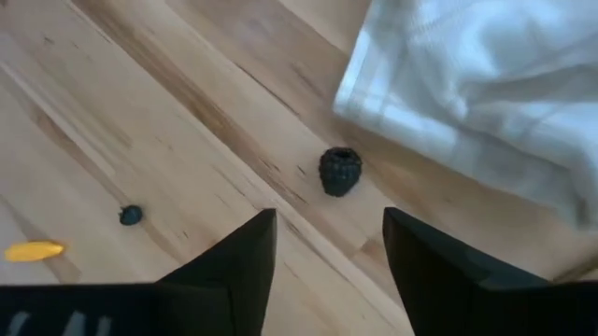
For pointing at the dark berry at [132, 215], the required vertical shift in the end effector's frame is down.
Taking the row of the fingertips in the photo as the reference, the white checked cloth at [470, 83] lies above it.
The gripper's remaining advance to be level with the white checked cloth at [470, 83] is 4 cm.
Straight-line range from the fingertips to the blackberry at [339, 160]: 5 cm.
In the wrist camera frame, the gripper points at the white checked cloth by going up.
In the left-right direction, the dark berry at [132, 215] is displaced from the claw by 13 cm left.
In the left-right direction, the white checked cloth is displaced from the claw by 6 cm right.
